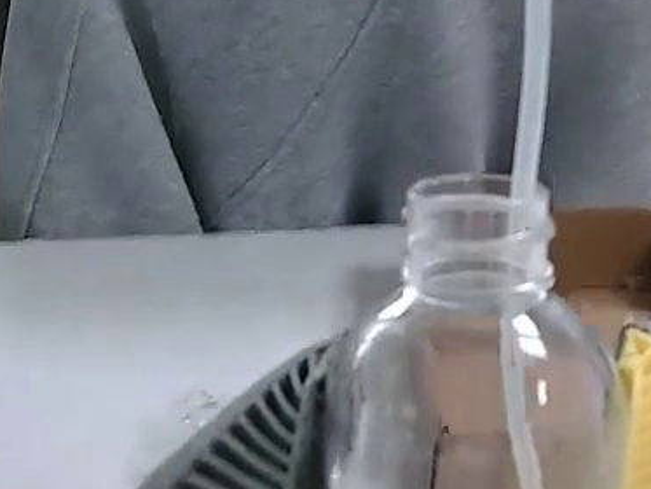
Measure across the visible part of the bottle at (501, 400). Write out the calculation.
Physical span ≈ 4.0 cm
Edges: (326, 393), (622, 405)
Span in pixels = sqrt((622 - 326)^2 + (405 - 393)^2) = 296 px
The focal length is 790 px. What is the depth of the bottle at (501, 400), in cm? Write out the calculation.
Depth = focal length * physical span / span in pixels = 790 * 4.0 / 296 = 10.7 cm
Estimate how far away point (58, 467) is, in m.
0.324
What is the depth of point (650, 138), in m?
0.514
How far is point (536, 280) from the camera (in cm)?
10.4
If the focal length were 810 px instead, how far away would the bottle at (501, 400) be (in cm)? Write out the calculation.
Depth = focal length * physical span / span in pixels = 810 * 4.0 / 296 = 10.9 cm
